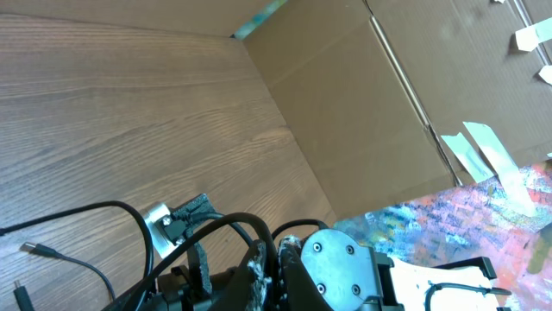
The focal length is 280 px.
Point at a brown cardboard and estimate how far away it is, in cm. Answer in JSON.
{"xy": [316, 52], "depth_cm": 98.0}
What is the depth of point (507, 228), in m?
0.872
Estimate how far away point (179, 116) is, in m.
0.700
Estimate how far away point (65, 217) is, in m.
0.437
